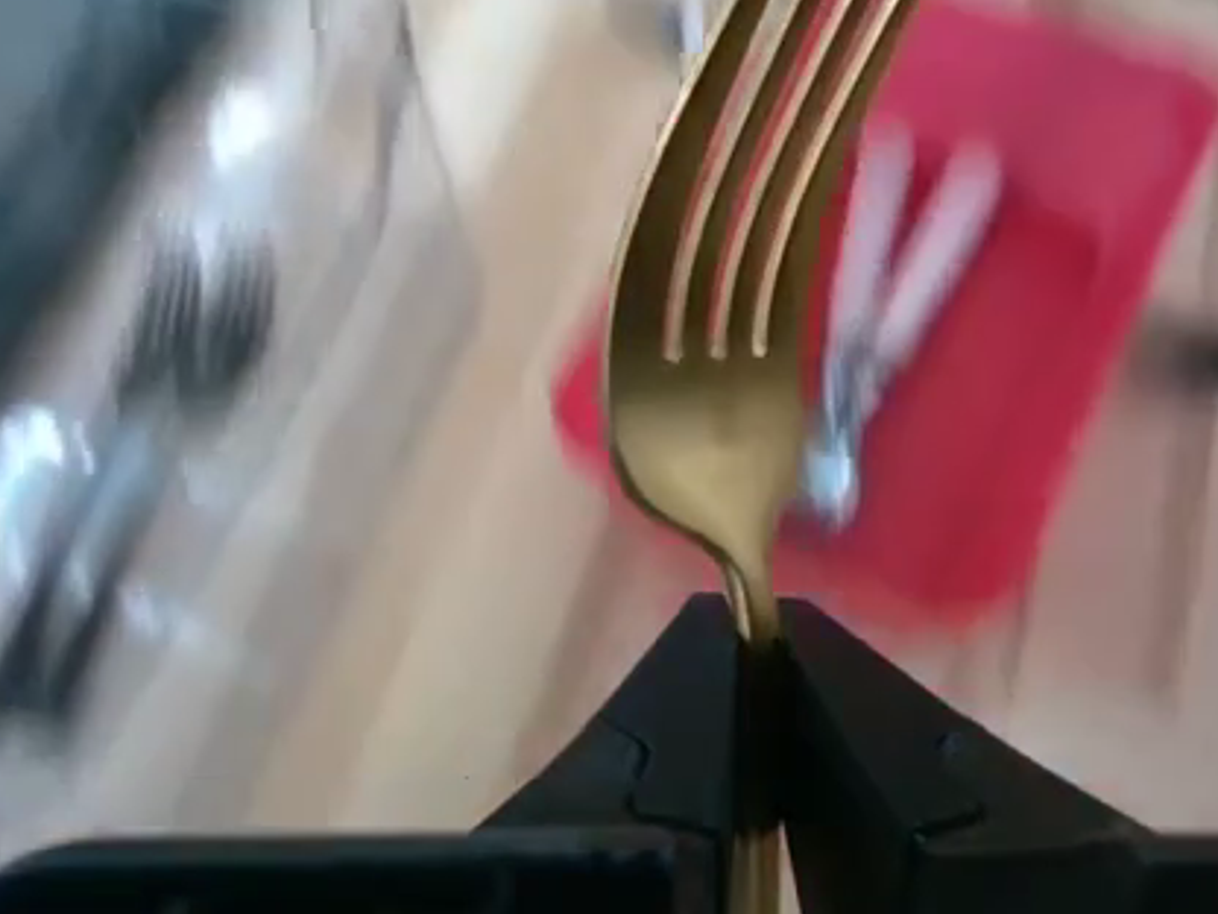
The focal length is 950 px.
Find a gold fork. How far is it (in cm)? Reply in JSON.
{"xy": [718, 262], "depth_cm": 9.9}
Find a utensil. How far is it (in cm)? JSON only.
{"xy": [203, 326], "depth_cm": 33.5}
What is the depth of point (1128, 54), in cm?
27.2
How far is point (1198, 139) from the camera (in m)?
0.265
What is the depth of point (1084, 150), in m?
0.307
